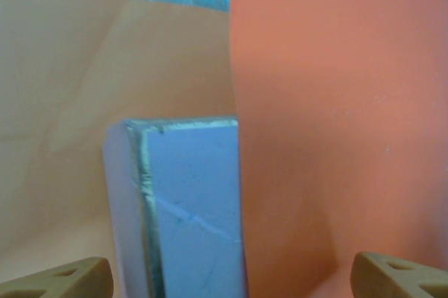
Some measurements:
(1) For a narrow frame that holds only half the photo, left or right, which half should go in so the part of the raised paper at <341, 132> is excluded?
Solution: left
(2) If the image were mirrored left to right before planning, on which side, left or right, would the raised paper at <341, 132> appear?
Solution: left
